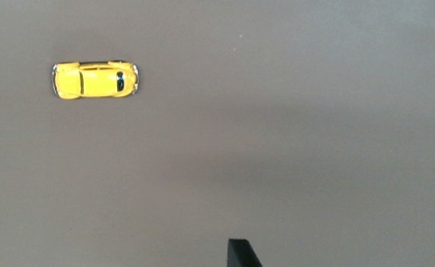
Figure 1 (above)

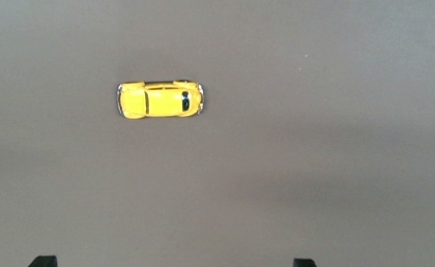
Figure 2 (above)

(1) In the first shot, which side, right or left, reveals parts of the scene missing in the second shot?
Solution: Right
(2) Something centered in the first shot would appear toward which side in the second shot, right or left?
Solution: Right
